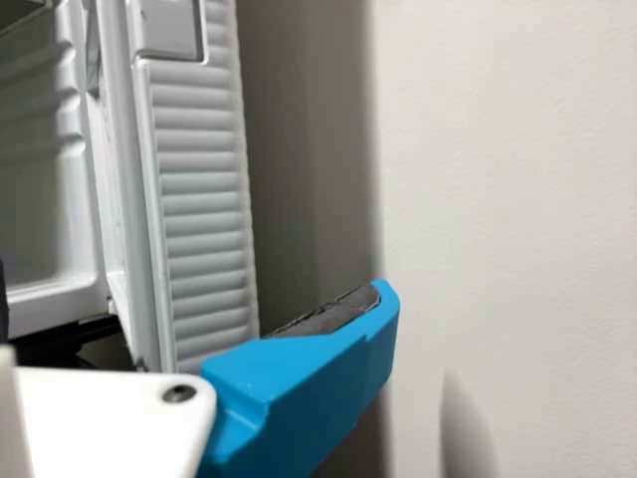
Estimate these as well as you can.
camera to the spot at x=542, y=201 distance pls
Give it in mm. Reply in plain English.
The estimated depth of the spot at x=542, y=201 from the camera is 124 mm.
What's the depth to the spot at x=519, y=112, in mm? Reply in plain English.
The distance from the camera to the spot at x=519, y=112 is 127 mm.
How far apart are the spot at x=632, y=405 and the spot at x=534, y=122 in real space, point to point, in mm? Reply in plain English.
The 3D distance between the spot at x=632, y=405 and the spot at x=534, y=122 comes to 77 mm.
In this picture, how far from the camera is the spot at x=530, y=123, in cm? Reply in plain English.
From where the picture was taken, the spot at x=530, y=123 is about 12.5 cm away.
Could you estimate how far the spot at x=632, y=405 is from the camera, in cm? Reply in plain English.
The spot at x=632, y=405 sits 11.3 cm from the camera.
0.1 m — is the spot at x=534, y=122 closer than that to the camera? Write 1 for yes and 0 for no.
0
